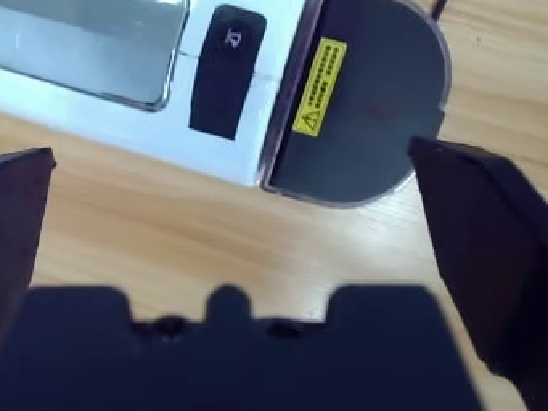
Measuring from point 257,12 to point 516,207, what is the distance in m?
0.12

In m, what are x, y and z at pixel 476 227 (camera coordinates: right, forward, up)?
(0.040, 0.100, -0.004)

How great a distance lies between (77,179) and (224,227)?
141mm

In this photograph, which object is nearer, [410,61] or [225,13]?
[225,13]

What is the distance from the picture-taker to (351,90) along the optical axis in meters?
0.22

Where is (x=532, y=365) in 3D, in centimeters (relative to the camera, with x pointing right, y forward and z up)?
(4.4, 8.8, -2.7)

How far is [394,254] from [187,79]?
0.938 ft

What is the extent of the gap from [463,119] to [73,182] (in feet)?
1.10

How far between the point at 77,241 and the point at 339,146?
300 millimetres

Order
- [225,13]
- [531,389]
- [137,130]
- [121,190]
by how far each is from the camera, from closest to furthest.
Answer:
[531,389] < [225,13] < [137,130] < [121,190]

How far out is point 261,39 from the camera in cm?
17.0

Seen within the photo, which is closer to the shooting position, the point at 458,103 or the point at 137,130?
the point at 137,130

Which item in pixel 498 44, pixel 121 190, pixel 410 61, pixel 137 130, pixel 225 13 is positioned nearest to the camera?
pixel 225 13

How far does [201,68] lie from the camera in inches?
6.83

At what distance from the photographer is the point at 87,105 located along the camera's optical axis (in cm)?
18.8

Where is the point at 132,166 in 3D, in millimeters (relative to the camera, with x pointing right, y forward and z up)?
(-125, 413, 35)

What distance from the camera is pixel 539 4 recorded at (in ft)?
1.19

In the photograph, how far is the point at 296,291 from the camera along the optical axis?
1.400 feet

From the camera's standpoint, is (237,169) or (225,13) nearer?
(225,13)

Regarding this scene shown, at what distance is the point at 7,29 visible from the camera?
0.580ft

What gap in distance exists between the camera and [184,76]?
6.91 inches

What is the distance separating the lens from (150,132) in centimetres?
19.1

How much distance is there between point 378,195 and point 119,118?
0.12 meters
